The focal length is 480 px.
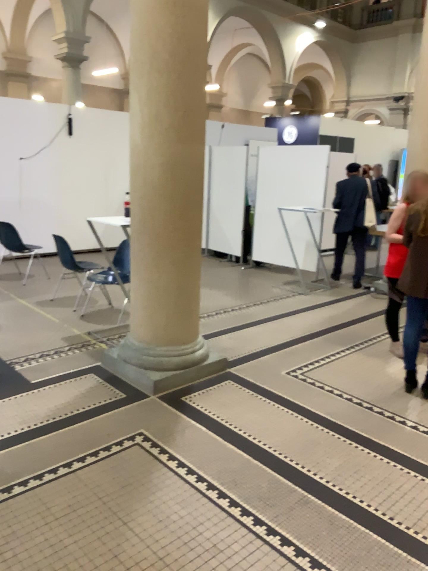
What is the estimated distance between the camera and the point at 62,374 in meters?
3.60

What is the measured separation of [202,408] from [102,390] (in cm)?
74

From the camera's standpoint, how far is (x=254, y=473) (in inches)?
99.9

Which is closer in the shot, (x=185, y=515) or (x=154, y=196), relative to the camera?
(x=185, y=515)

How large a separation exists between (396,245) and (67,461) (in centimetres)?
295

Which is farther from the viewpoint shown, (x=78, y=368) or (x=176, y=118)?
(x=78, y=368)

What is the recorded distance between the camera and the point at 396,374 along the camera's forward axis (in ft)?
12.7

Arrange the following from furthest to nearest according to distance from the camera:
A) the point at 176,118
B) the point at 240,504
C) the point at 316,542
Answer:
the point at 176,118 > the point at 240,504 > the point at 316,542

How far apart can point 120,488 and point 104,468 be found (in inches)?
7.5

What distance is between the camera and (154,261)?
3381 mm

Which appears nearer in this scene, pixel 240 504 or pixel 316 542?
pixel 316 542

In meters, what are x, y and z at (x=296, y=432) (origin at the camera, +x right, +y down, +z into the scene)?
(0.50, 0.92, 2.96)

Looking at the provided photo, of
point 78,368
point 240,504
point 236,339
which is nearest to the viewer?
point 240,504

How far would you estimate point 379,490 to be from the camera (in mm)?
2449

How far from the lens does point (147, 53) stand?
3.07 m

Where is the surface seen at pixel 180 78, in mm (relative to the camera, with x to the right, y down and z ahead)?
(-224, -1340, 3119)

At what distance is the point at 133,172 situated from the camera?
326 centimetres

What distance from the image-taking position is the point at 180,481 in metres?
2.45

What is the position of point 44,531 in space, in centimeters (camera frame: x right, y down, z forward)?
(-75, 108, 210)

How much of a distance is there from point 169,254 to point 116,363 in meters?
0.94

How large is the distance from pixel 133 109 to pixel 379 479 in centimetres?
267

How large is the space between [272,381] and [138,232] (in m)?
1.51

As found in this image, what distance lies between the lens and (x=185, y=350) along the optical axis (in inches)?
143
